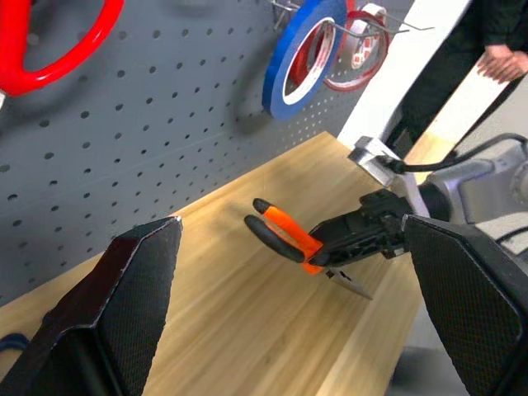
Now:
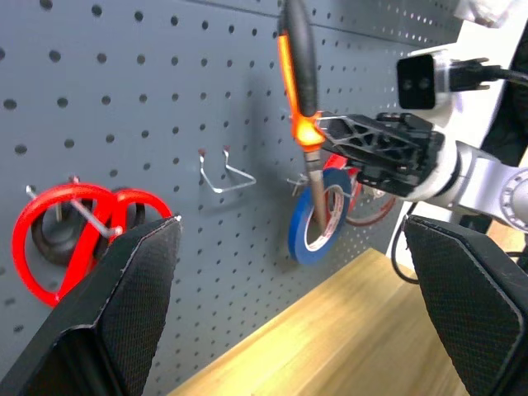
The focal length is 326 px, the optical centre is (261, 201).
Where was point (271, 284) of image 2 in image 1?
[229, 144]
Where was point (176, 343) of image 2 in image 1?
[112, 192]
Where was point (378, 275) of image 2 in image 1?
[331, 158]
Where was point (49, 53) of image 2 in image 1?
out of view
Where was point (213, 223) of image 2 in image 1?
[175, 30]
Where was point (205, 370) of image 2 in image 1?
hidden
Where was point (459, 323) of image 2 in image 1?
on the gripper
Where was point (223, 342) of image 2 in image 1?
[168, 204]
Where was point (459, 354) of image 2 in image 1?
on the gripper
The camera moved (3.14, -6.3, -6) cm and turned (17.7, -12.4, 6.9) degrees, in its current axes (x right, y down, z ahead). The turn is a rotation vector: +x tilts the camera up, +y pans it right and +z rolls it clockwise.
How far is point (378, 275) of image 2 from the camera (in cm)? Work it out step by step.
Match in image 1: (331, 158)
Lens distortion: small
Corrected for the turn = (331, 158) rotated by (-17.7, 12.4, -6.9) degrees = (410, 247)
Disparity in x = 410 − 378 = 32 px
Pixels from centre = 410 − 261 = 149 px
Depth = (focal length × move right − pixels from centre × move ahead) / disparity = (326 × 3.14 − 149 × (-6)) / 32 = (1023.64 − (-894)) / 32 = 1917.64 / 32 = 59.9 cm
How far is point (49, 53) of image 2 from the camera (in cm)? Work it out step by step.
Match in image 1: out of view, so can't triangulate
Estimated depth ≈ 18.0 cm
